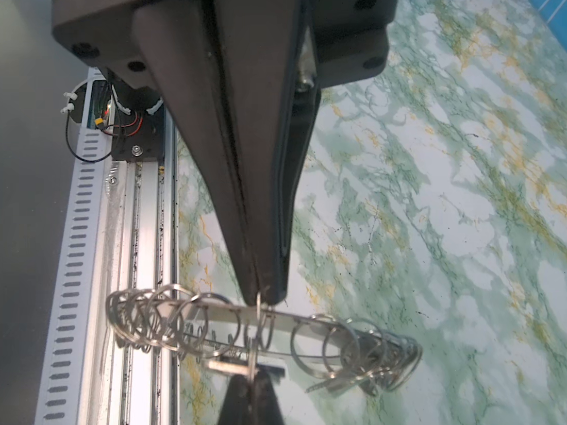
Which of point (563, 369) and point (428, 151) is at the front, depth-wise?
point (563, 369)
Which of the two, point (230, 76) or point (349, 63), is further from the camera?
point (349, 63)
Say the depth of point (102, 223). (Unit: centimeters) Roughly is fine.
40
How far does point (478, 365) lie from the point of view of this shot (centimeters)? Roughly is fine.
41
